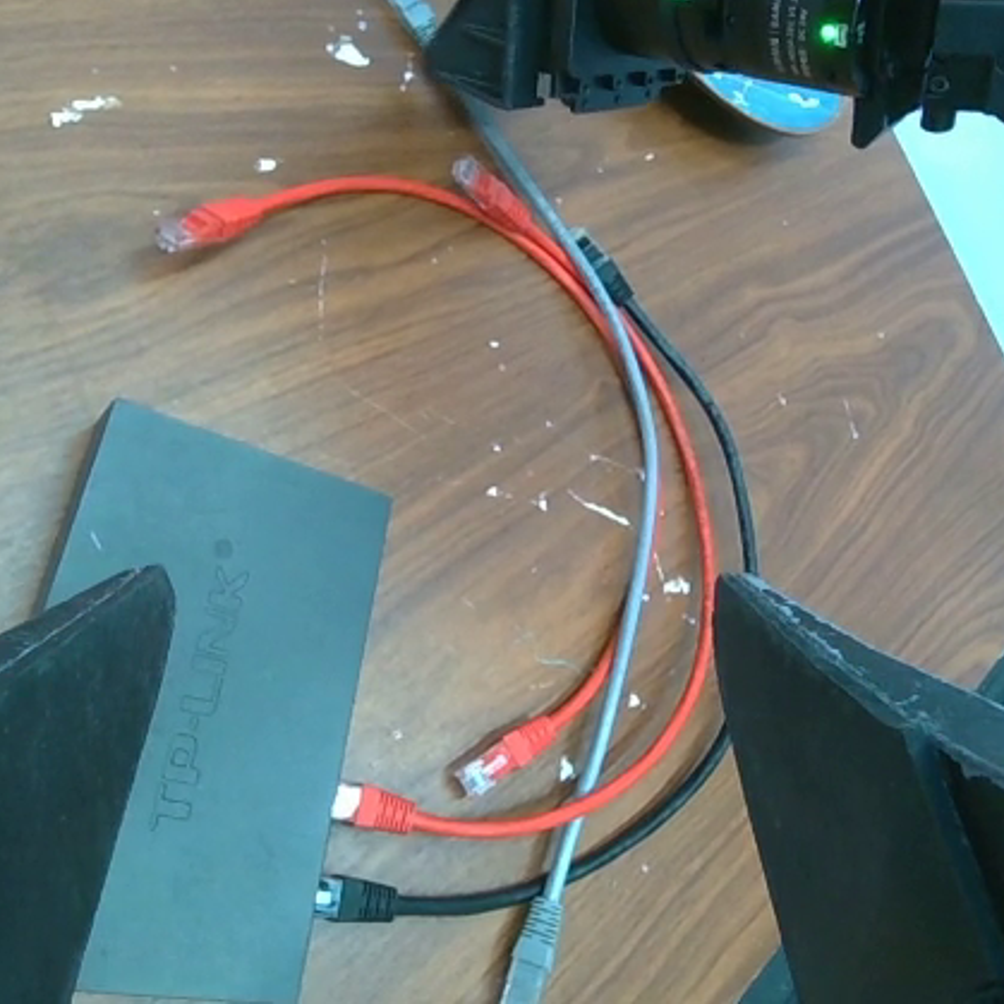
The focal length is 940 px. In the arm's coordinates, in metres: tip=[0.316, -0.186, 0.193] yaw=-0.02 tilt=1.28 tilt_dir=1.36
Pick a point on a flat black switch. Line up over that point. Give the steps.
Flat black switch: at (226, 693)
Spot straight below the gripper: (149, 698)
Offset right in the picture ≈ 0.017 m
Offset up in the picture ≈ 0.000 m
Picture right, in the arm's axes = (cos(yaw), sin(yaw)) = (cos(-0.02), sin(-0.02)) = (1.000, -0.020)
Picture up, in the arm's axes = (-sin(yaw), cos(yaw)) = (0.020, 1.000)
Move = offset right × picture right + offset up × picture up = 0.017 × (1.000, -0.020) + 0.000 × (0.020, 1.000) = (0.017, 0.000) m
Goal = tip + move = (0.316, -0.186) + (0.017, 0.000) = (0.333, -0.186) m
Length of the move = √(0.017² + 0.000²) = 0.017 m
Lined up before the move (within 0.02 m)? 0.017 < 0.02, so yes
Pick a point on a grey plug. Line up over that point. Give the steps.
Grey plug: at (535, 957)
Spot straight below the gripper: (149, 698)
Offset right in the picture ≈ 0.140 m
Offset up in the picture ≈ -0.080 m
Picture right, in the arm's axes = (cos(yaw), sin(yaw)) = (cos(-0.02), sin(-0.02)) = (1.000, -0.020)
Picture up, in the arm's axes = (-sin(yaw), cos(yaw)) = (0.020, 1.000)
Move = offset right × picture right + offset up × picture up = 0.140 × (1.000, -0.020) + (-0.080) × (0.020, 1.000) = (0.138, -0.083) m
Goal = tip + move = (0.316, -0.186) + (0.138, -0.083) = (0.454, -0.269) m
Length of the move = √(0.138² + (-0.083)²) = 0.161 m
Lined up before the move (within 0.02 m)? 0.161 ≥ 0.02, so no
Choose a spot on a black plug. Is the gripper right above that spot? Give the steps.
Black plug: at (343, 899)
Spot straight below the gripper: (149, 698)
Offset right in the picture ≈ 0.064 m
Offset up in the picture ≈ -0.058 m
Picture right, in the arm's axes = (cos(yaw), sin(yaw)) = (cos(-0.02), sin(-0.02)) = (1.000, -0.020)
Picture up, in the arm's axes = (-sin(yaw), cos(yaw)) = (0.020, 1.000)
Move = offset right × picture right + offset up × picture up = 0.064 × (1.000, -0.020) + (-0.058) × (0.020, 1.000) = (0.063, -0.059) m
Goal = tip + move = (0.316, -0.186) + (0.063, -0.059) = (0.379, -0.245) m
Length of the move = √(0.063² + (-0.059)²) = 0.086 m
Lined up (within 0.02 m)? 0.086 ≥ 0.02, so no
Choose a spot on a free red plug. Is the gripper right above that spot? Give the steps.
Free red plug: at (502, 765)
Spot straight below the gripper: (149, 698)
Offset right in the picture ≈ 0.127 m
Offset up in the picture ≈ -0.016 m
Picture right, in the arm's axes = (cos(yaw), sin(yaw)) = (cos(-0.02), sin(-0.02)) = (1.000, -0.020)
Picture up, in the arm's axes = (-sin(yaw), cos(yaw)) = (0.020, 1.000)
Move = offset right × picture right + offset up × picture up = 0.127 × (1.000, -0.020) + (-0.016) × (0.020, 1.000) = (0.127, -0.019) m
Goal = tip + move = (0.316, -0.186) + (0.127, -0.019) = (0.443, -0.205) m
Length of the move = √(0.127² + (-0.019)²) = 0.128 m
Lined up (within 0.02 m)? 0.128 ≥ 0.02, so no
